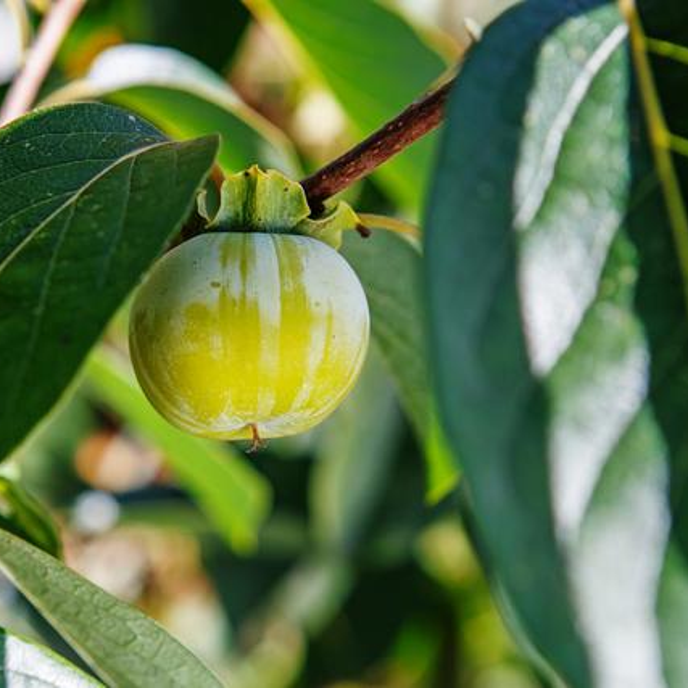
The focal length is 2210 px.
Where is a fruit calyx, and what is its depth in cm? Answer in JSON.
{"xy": [274, 208], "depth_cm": 41.7}
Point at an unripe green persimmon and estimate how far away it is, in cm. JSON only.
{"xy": [248, 334], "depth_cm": 40.1}
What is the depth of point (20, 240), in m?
0.38
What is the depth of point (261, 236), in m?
0.41
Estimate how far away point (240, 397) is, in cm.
40.5
